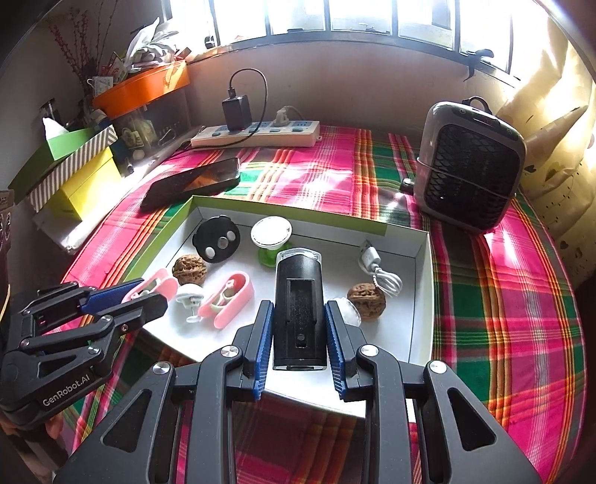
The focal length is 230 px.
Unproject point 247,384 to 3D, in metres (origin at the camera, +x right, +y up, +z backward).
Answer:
(-0.017, -0.045, -0.067)

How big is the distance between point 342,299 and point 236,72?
1.405 ft

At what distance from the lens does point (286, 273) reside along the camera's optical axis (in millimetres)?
121

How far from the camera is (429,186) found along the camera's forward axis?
205 mm

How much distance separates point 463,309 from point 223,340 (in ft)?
0.673

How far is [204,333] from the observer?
0.167 meters

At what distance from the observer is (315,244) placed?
216mm

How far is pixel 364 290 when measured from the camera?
0.155m

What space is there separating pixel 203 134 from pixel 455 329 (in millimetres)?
519

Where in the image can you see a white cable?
[379, 271]

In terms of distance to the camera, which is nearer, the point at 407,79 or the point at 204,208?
the point at 204,208

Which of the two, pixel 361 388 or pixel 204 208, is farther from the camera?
pixel 204 208

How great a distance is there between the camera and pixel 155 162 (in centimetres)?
42.3

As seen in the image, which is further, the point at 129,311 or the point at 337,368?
the point at 129,311

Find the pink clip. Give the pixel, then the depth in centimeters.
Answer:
(163, 285), 13.7 centimeters

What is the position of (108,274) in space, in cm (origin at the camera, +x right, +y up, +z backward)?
(-23.6, -3.1, -21.6)

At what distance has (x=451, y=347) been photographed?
0.140m

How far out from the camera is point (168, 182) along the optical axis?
31.4cm

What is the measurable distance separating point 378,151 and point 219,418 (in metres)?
0.400
